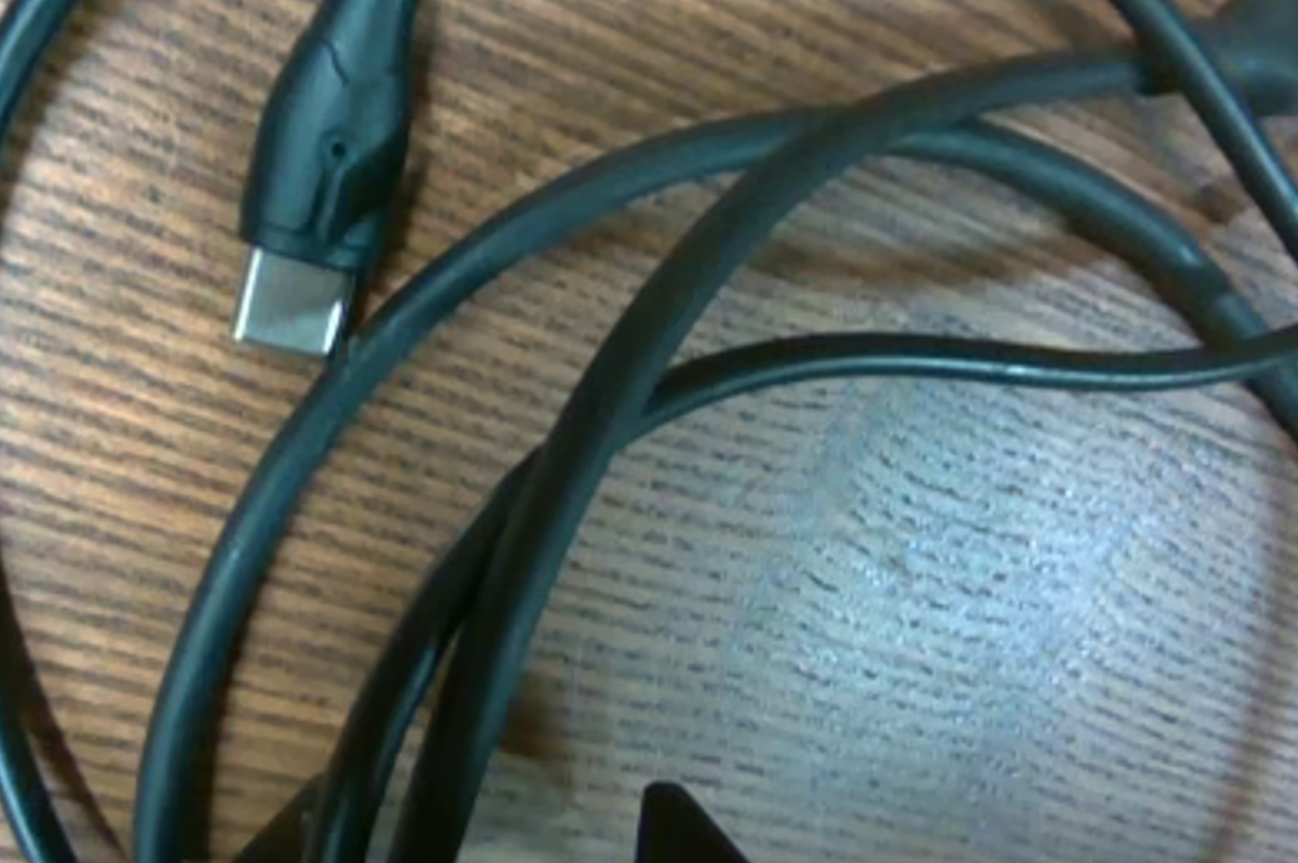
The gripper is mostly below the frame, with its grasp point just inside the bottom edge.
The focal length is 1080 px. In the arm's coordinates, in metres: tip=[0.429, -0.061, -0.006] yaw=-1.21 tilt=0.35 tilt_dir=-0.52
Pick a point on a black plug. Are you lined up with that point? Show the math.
Black plug: pixel (333, 131)
Going straight down, the gripper lands at: (482, 795)
Error right in the image ≈ -0.013 m
Error up in the image ≈ 0.059 m
Image right, in the arm's axes = (cos(yaw), sin(yaw)) = (cos(-1.21), sin(-1.21)) = (0.353, -0.936)
Image up, in the arm's axes = (-sin(yaw), cos(yaw)) = (0.936, 0.353)
Move = error right × image right + error up × image up = -0.013 × (0.353, -0.936) + 0.059 × (0.936, 0.353) = (0.051, 0.033) m
New position = tip + move = (0.429, -0.061) + (0.051, 0.033) = (0.480, -0.028) m
Distance to move = √(0.051² + 0.033²) = 0.061 m
Lined up (within 0.02 m)? 0.061 ≥ 0.02, so no
